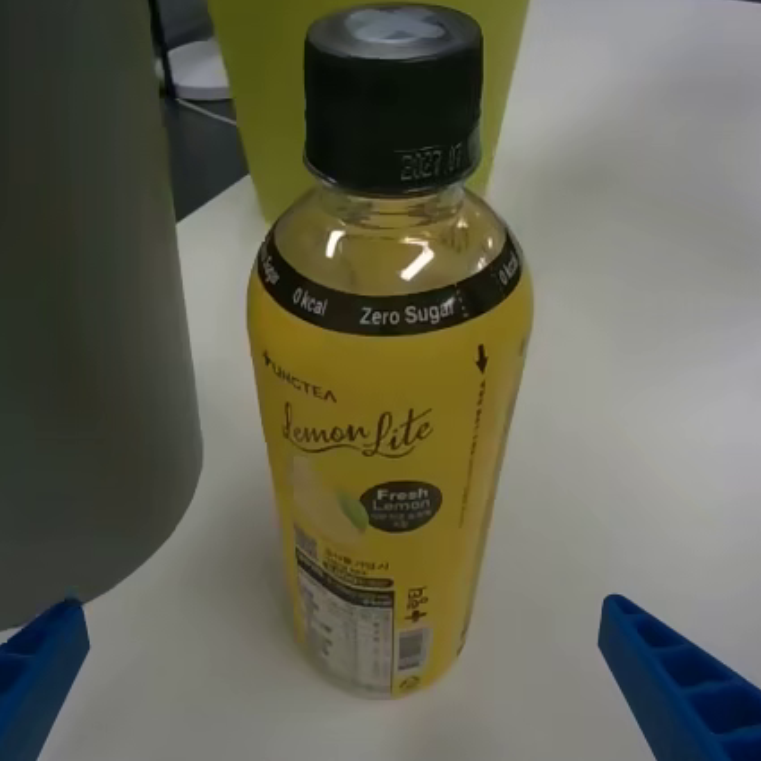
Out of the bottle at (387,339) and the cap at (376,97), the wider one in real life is the bottle.
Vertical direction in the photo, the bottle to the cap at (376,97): up.
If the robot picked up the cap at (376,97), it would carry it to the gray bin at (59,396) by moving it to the left in the frame.
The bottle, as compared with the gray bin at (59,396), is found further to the right in the image.
